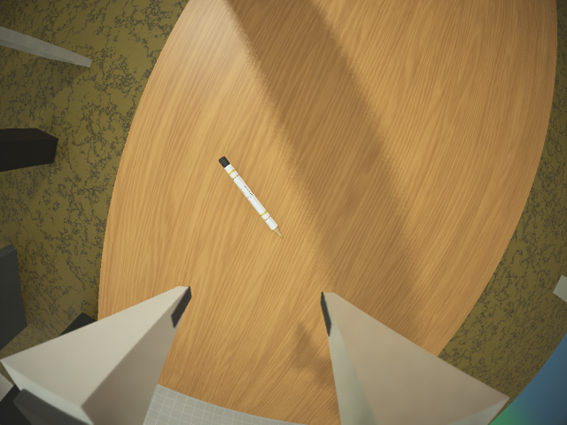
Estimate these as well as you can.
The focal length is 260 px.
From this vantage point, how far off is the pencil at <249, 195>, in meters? Roughly 0.281 meters from the viewpoint.
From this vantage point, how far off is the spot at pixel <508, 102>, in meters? 0.264 meters or so.
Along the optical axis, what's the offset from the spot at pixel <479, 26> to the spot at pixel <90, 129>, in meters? by 0.858 meters
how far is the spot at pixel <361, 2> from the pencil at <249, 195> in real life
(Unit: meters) approx 0.276 meters
